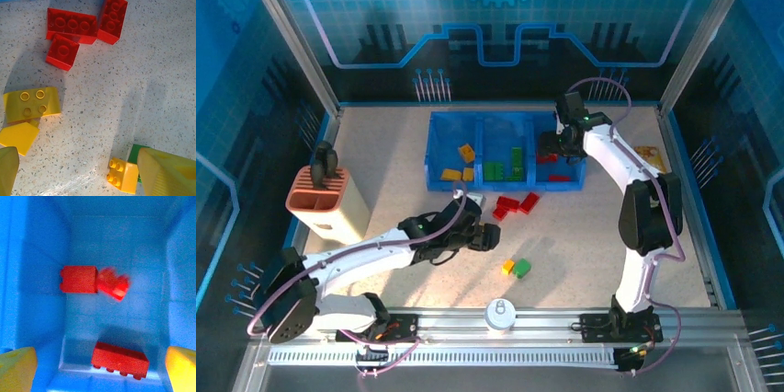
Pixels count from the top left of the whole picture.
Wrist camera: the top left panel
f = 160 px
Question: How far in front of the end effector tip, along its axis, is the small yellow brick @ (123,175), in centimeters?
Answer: 5.1 centimeters ahead.

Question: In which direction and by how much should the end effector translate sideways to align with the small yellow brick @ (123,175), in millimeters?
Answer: Roughly 51 millimeters right.

